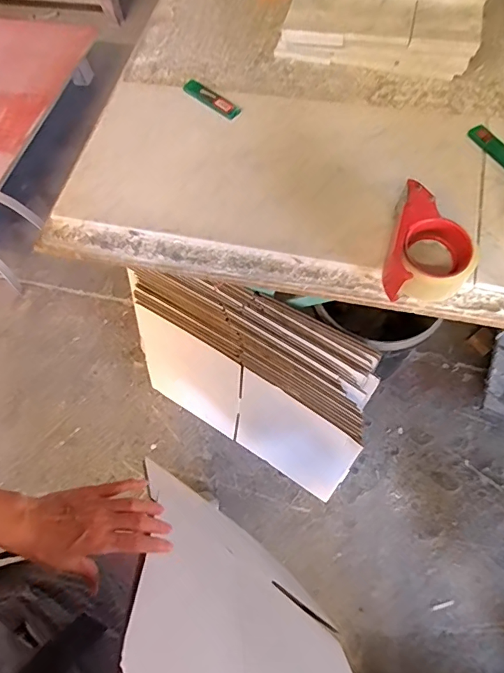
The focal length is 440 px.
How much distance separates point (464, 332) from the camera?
4.481 feet

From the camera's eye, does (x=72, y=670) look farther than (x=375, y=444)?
No

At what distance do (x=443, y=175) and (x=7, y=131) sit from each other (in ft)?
5.922

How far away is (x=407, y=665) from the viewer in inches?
40.38

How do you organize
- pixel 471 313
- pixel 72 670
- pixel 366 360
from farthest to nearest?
pixel 366 360 > pixel 471 313 > pixel 72 670

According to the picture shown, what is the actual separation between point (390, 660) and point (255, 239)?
1.044m

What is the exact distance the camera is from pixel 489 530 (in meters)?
1.133

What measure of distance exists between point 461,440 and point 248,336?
2.314ft

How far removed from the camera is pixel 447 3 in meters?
0.710

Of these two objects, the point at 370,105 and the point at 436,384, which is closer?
the point at 370,105

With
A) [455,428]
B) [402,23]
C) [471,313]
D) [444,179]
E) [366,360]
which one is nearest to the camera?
[471,313]

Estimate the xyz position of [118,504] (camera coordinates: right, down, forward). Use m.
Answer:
(-0.146, 0.184, 0.477)

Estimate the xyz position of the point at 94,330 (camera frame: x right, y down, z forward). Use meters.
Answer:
(-0.549, -0.021, 1.527)

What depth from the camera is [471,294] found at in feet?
1.836

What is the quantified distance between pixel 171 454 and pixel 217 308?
511 mm

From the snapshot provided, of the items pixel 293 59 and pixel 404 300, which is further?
pixel 293 59

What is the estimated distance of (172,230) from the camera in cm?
62.8

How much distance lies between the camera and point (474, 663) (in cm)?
102.0

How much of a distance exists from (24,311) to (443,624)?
1.594 meters

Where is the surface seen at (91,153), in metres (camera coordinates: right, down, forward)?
(-0.255, -0.291, 0.696)

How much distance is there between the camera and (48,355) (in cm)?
149.4

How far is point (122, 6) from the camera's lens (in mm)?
2268

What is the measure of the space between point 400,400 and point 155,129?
99.8 centimetres
